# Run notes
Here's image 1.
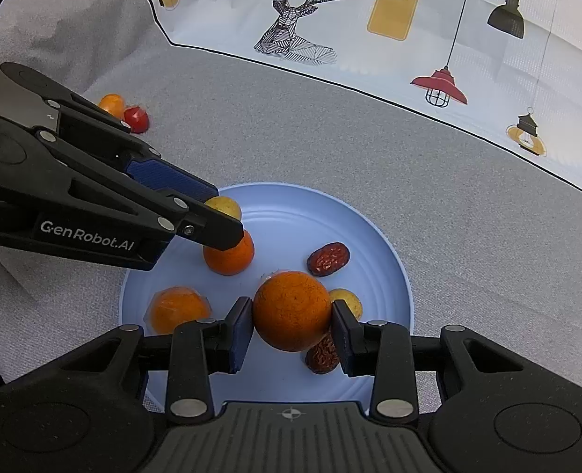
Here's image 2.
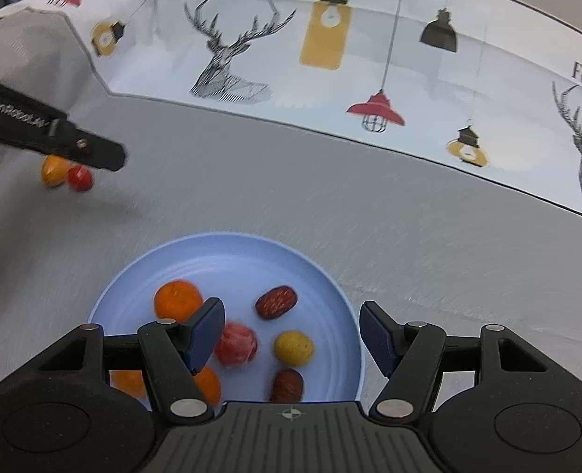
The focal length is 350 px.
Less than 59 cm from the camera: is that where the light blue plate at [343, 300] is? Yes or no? yes
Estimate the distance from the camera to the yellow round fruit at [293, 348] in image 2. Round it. 23 cm
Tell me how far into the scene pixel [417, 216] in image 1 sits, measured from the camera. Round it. 30 cm
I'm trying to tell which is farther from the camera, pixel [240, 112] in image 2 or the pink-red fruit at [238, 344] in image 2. pixel [240, 112] in image 2
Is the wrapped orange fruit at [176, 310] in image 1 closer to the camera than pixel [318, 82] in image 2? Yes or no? yes
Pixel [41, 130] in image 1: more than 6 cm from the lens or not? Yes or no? yes
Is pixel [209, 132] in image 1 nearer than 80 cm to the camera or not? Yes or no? yes
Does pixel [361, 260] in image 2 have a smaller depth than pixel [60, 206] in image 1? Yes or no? no
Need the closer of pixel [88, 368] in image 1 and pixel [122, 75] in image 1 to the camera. pixel [88, 368] in image 1
